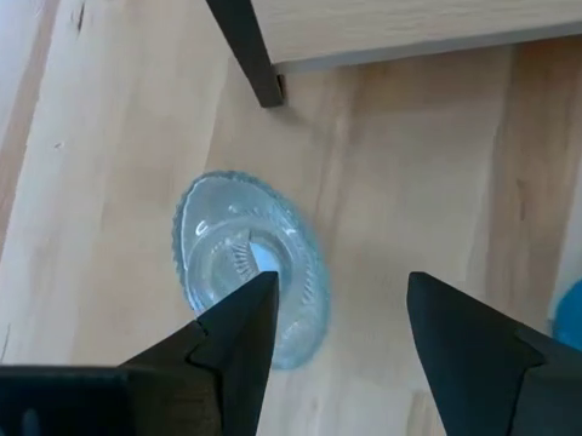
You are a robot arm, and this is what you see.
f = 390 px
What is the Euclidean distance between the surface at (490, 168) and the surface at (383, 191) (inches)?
~2.1 in
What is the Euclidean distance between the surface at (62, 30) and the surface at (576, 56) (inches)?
~10.0 in
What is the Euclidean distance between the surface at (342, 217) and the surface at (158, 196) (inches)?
~3.5 in
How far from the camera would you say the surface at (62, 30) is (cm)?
Its depth is about 19.8 cm.
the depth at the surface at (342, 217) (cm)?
The surface at (342, 217) sits about 18.9 cm away.
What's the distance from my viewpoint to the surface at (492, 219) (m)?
Maybe 0.186 m.
